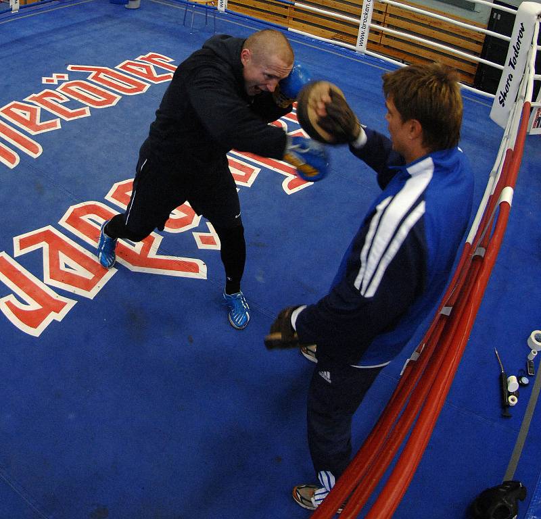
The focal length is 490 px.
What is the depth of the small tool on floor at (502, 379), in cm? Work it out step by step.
Edge pixels: (497, 349), (505, 417)
Real span ≈ 34.7 cm
Span in the image = √((505 - 497)² + (417 - 349)²) = 68 px
Distance from the camera = focal length × real span / span in the image = 490 × 34.7 / 68 = 250.0 cm
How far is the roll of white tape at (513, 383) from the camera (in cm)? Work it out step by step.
Edge pixels: (512, 375), (512, 393)
Real span ≈ 9.0 cm
Span in the image = 393 - 375 = 18 px
Distance from the camera = focal length × real span / span in the image = 490 × 9.0 / 18 = 245.0 cm
